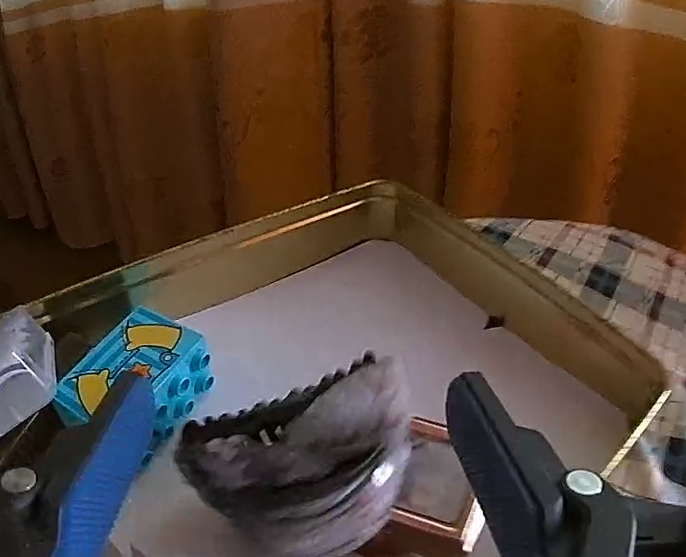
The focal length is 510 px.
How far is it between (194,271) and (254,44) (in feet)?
1.49

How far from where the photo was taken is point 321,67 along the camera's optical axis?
64.2cm

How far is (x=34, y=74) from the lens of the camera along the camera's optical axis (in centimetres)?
102.2

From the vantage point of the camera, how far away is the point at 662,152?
1.589ft

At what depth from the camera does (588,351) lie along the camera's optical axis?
0.694ft

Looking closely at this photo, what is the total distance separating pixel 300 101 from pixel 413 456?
1.934 feet

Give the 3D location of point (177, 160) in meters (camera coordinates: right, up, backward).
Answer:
(-0.318, 0.226, -0.916)

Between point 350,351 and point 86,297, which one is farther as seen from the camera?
point 350,351

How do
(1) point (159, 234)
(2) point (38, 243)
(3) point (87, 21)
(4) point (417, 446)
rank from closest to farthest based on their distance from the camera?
(4) point (417, 446)
(3) point (87, 21)
(1) point (159, 234)
(2) point (38, 243)

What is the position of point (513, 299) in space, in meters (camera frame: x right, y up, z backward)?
(0.086, -0.011, -0.244)

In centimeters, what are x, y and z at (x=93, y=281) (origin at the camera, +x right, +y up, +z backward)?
(-11.4, -0.3, -21.2)

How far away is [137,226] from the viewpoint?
1078mm

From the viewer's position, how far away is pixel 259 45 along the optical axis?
1.937ft

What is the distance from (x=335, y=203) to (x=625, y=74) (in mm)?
405

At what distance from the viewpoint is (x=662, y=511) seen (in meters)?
0.07

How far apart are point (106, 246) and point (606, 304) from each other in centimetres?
138.3

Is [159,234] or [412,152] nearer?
[412,152]

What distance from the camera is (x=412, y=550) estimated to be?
14.1 cm

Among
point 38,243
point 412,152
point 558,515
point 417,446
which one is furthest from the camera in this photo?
point 38,243

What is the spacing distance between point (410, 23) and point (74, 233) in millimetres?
1157

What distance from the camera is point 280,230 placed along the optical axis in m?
0.27

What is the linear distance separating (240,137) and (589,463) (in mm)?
594

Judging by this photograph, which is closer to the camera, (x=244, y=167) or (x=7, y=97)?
(x=244, y=167)
